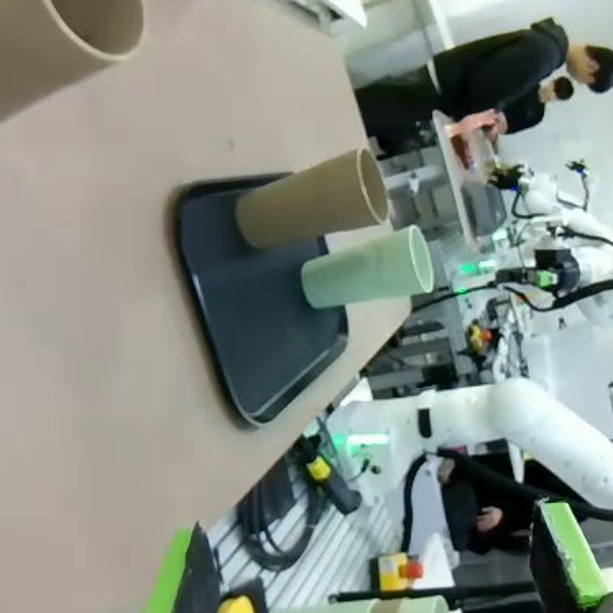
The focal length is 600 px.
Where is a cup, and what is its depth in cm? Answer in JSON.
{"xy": [337, 194], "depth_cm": 60.7}
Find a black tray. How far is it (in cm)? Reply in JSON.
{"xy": [271, 342], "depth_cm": 68.9}
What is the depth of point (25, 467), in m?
0.350
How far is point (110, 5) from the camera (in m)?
0.299
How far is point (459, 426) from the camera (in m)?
1.073
